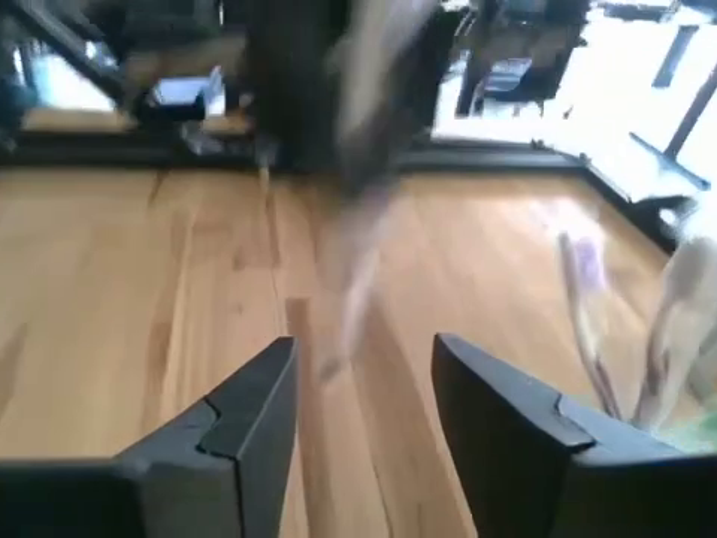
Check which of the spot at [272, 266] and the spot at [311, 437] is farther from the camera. The spot at [272, 266].
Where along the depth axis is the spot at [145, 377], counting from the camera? 32.0 cm.
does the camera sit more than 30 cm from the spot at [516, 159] Yes.
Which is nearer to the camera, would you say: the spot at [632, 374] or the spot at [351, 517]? The spot at [351, 517].
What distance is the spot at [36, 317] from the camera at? 34.6 cm.
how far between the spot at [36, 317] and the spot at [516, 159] 55.7 cm.
